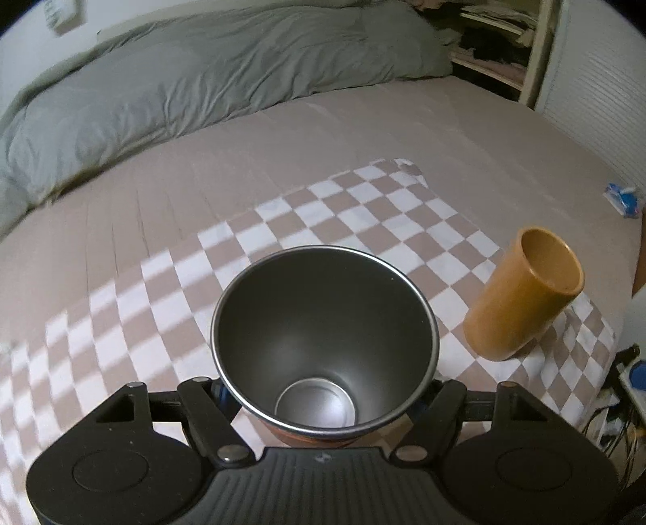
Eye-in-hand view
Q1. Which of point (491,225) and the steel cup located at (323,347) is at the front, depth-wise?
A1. the steel cup located at (323,347)

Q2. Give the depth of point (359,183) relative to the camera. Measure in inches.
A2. around 15.9 inches

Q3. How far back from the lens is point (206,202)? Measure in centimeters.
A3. around 51.5 centimeters

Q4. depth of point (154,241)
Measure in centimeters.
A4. around 46.0 centimeters

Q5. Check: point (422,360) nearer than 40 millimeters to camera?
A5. no

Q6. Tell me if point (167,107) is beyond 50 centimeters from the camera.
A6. yes

